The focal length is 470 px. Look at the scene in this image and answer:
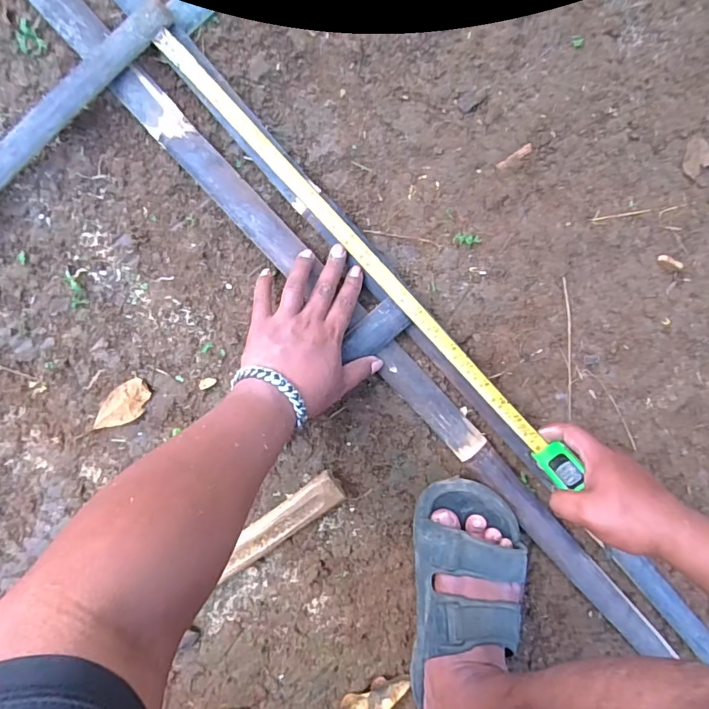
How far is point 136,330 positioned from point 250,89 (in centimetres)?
27.1

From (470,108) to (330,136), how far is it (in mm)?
146

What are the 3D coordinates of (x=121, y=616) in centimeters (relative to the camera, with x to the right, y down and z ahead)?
(-10.3, 11.6, 20.7)

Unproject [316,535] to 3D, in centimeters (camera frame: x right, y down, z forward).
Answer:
(-4.3, 20.4, 52.9)

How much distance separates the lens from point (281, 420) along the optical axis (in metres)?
0.378

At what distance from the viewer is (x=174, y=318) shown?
1.617ft

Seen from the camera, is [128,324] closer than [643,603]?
Yes

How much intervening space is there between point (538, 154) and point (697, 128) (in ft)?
0.565

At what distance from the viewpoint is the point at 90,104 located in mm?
452

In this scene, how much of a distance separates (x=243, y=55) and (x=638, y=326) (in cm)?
50.3

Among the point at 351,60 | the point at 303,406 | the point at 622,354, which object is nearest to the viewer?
the point at 303,406

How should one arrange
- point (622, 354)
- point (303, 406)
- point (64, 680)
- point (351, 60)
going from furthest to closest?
1. point (622, 354)
2. point (351, 60)
3. point (303, 406)
4. point (64, 680)

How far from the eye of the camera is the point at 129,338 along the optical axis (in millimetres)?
490

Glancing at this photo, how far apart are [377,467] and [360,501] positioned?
44 mm

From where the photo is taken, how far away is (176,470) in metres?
0.277

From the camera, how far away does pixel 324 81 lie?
47.4 cm

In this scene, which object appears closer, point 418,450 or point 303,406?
point 303,406

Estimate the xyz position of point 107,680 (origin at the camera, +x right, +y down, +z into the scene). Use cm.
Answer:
(-9.8, 12.9, 18.5)

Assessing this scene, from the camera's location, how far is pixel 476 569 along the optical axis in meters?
0.496

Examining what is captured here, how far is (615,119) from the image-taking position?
490 millimetres

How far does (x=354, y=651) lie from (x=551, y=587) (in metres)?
0.243

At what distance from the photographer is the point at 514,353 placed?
0.518 metres
